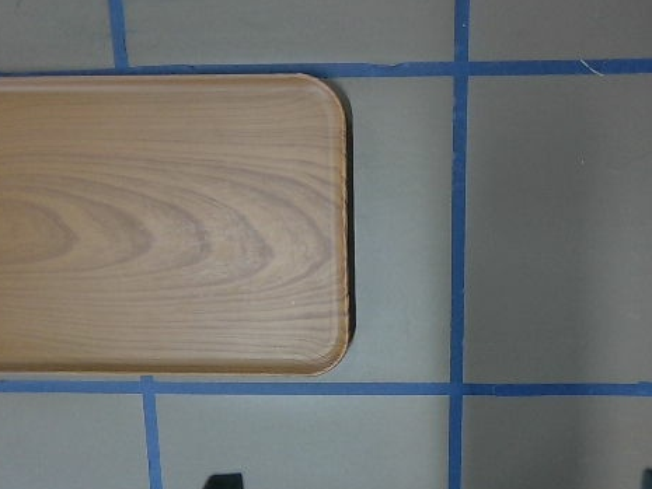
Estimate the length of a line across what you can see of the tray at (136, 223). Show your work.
True span ≈ 22.2 cm
Opposite edges: (143, 76), (143, 370)
Span in pixels = 370 - 76 = 294 px
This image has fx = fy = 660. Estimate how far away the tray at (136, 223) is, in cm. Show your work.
Depth = focal length · true span / span in pixels = 660 · 22.2 / 294 = 49.8 cm
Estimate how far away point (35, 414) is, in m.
0.519
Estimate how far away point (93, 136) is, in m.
0.474
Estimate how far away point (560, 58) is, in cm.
45.4
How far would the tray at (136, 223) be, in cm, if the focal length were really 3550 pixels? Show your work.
Depth = focal length · true span / span in pixels = 3550 · 22.2 / 294 = 268.1 cm
